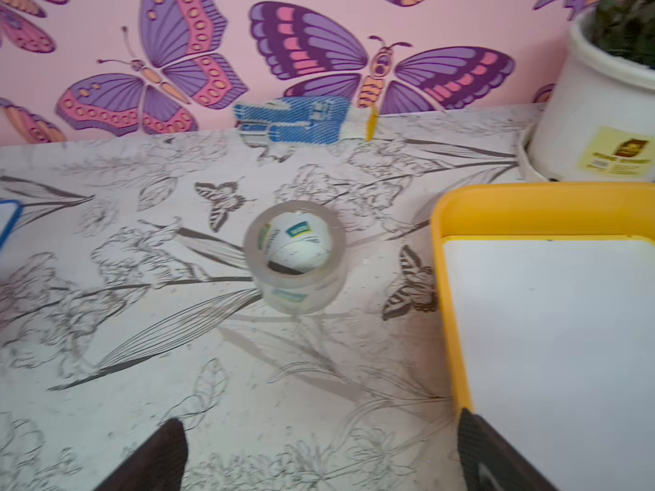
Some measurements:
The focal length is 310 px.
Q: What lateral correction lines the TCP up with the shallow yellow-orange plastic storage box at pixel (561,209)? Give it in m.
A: 0.229 m to the right
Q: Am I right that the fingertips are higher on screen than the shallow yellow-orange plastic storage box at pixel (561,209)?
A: no
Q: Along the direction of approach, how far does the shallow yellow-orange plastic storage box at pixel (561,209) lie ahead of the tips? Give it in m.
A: approximately 0.231 m
